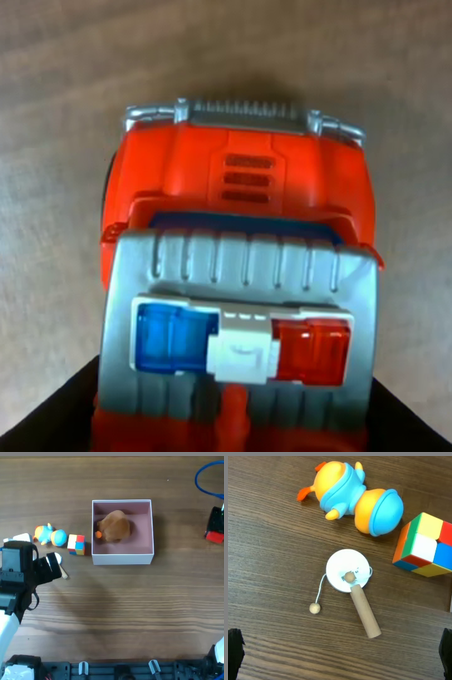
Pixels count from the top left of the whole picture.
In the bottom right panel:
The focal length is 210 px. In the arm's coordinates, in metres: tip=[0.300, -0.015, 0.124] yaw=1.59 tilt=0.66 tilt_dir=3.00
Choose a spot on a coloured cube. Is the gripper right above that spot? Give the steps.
Coloured cube: at (428, 545)
Where the gripper would land: (325, 620)
Gap right in the image ≈ 0.100 m
Gap up in the image ≈ 0.078 m
Image right, in the arm's axes = (cos(yaw), sin(yaw)) = (cos(1.59), sin(1.59)) = (-0.019, 1.000)
Image up, in the arm's axes = (-sin(yaw), cos(yaw)) = (-1.000, -0.019)
Move = gap right × image right + gap up × image up = 0.100 × (-0.019, 1.000) + 0.078 × (-1.000, -0.019) = (-0.080, 0.099) m
Target = tip + move = (0.300, -0.015) + (-0.080, 0.099) = (0.220, 0.084) m
Length of the move = √((-0.080)² + 0.099²) = 0.127 m
Lined up (within 0.02 m)? 0.127 ≥ 0.02, so no
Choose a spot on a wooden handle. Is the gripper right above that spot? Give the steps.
Wooden handle: at (365, 611)
Where the gripper would land: (325, 620)
Gap right in the image ≈ 0.041 m
Gap up in the image ≈ 0.011 m
Image right, in the arm's axes = (cos(yaw), sin(yaw)) = (cos(1.59), sin(1.59)) = (-0.019, 1.000)
Image up, in the arm's axes = (-sin(yaw), cos(yaw)) = (-1.000, -0.019)
Move = gap right × image right + gap up × image up = 0.041 × (-0.019, 1.000) + 0.011 × (-1.000, -0.019) = (-0.012, 0.041) m
Target = tip + move = (0.300, -0.015) + (-0.012, 0.041) = (0.288, 0.026) m
Length of the move = √((-0.012)² + 0.041²) = 0.043 m
Lined up (within 0.02 m)? 0.043 ≥ 0.02, so no
